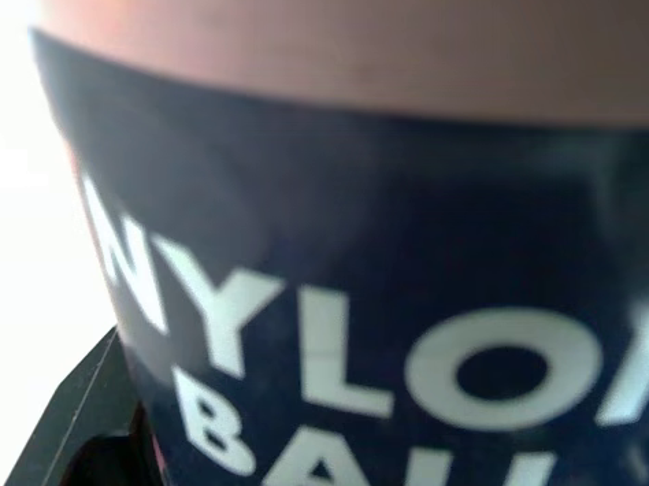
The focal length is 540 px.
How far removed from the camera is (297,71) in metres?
0.040

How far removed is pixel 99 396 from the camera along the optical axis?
6.5 cm

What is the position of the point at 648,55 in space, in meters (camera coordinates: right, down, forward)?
(0.022, -0.013, 0.036)

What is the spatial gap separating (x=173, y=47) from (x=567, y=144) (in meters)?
0.031

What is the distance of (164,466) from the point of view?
0.064 m

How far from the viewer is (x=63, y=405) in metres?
0.064

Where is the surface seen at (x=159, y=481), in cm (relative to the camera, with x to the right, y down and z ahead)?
(-2.0, 2.9, 6.6)

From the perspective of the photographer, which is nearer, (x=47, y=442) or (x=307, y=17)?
(x=307, y=17)

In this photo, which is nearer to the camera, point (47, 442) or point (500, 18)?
point (500, 18)

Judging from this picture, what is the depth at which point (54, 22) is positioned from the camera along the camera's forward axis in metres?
0.046

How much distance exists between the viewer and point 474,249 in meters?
0.044

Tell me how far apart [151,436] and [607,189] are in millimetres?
54

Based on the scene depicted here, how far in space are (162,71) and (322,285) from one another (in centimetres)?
2.3

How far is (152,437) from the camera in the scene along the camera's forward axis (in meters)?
0.063

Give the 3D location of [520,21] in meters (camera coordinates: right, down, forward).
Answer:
(0.014, -0.015, 0.036)

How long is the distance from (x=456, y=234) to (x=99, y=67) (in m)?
0.034

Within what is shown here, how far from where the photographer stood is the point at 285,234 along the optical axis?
47 mm

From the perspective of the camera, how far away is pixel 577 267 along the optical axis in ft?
0.145
